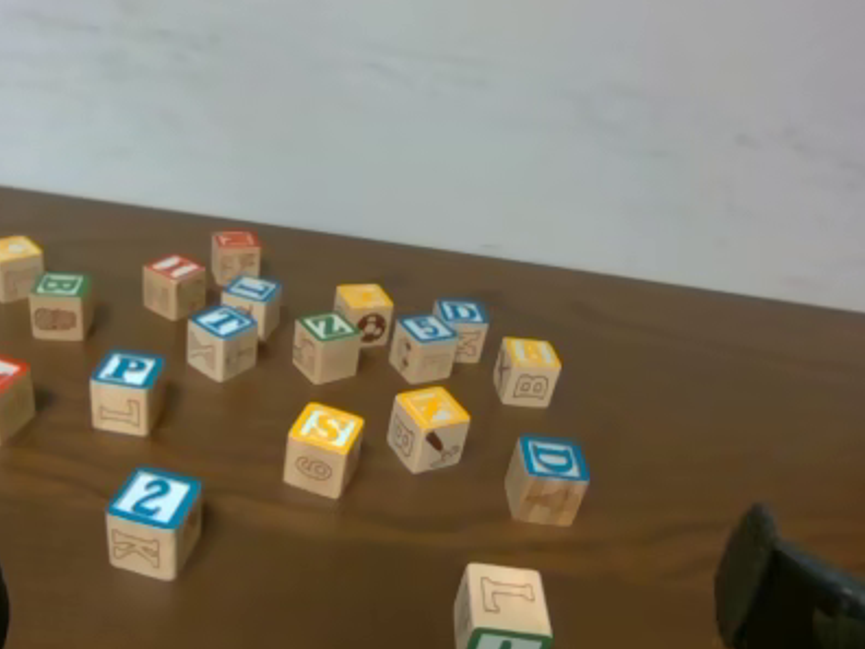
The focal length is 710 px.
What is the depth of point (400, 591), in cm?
30.3
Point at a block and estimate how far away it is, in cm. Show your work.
Location: (156, 505)
Edge pixels: (139, 571), (168, 472)
Size in the image = sqrt((168 - 139)^2 + (571 - 472)^2) = 103 px
Real size ≈ 4.1 cm
Depth = focal length * real size / size in the image = 710 * 4.1 / 103 = 28.3 cm
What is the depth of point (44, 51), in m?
0.55
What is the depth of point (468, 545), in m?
0.33
